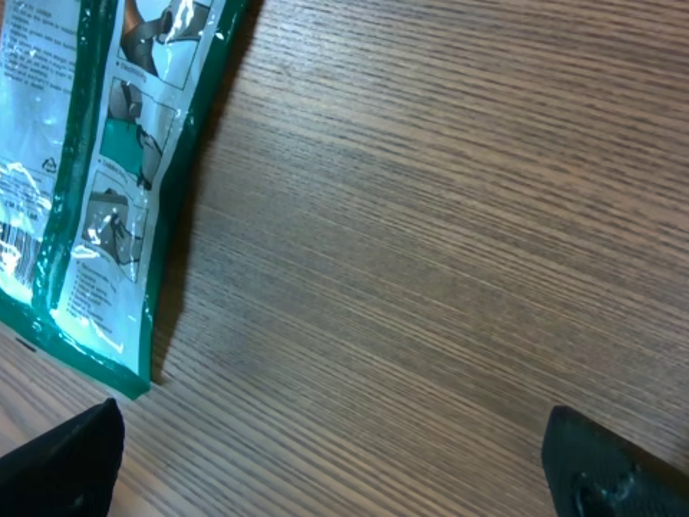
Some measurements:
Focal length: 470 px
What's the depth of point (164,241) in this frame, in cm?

Roughly 22.5 centimetres.

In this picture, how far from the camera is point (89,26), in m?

The depth is 0.213 metres.

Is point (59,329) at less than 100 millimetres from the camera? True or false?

false

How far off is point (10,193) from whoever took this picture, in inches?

Maybe 9.9 inches.

